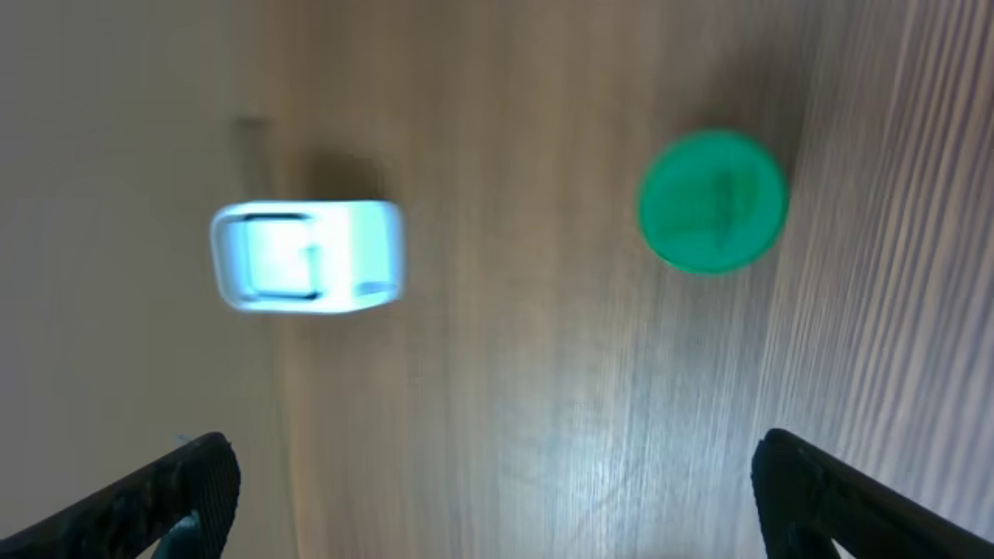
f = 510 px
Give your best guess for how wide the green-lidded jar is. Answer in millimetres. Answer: 65 millimetres
